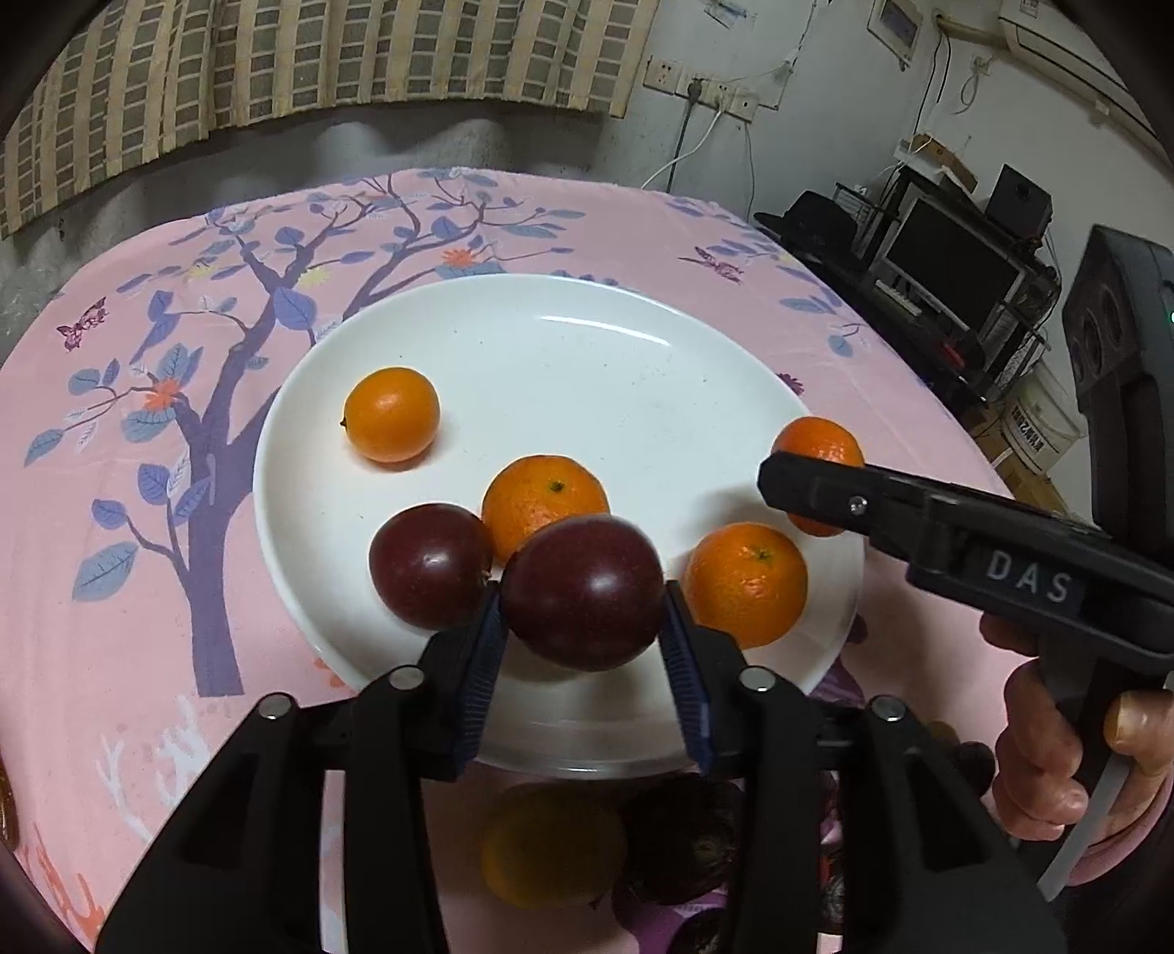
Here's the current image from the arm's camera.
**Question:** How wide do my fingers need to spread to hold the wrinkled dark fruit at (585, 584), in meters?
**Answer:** 0.041

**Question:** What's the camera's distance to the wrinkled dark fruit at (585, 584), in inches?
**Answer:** 4.0

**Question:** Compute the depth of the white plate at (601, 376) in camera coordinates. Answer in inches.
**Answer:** 9.7

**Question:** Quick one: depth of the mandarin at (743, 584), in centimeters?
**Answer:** 13.6

